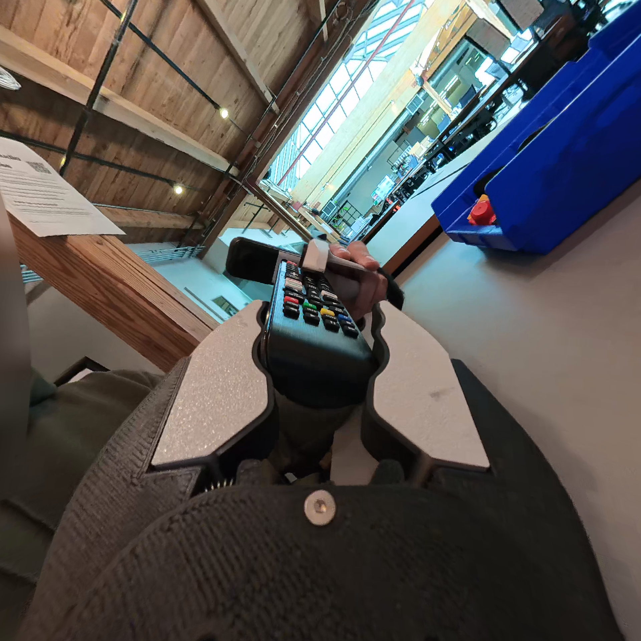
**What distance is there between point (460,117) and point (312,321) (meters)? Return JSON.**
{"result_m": 4.70}

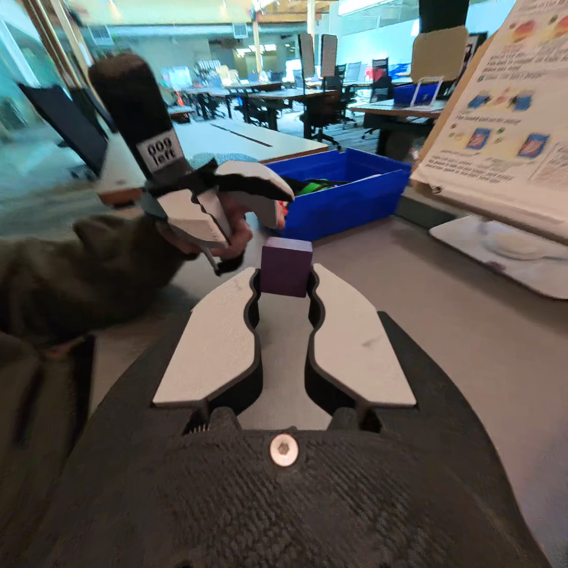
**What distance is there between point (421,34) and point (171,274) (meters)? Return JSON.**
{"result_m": 2.15}

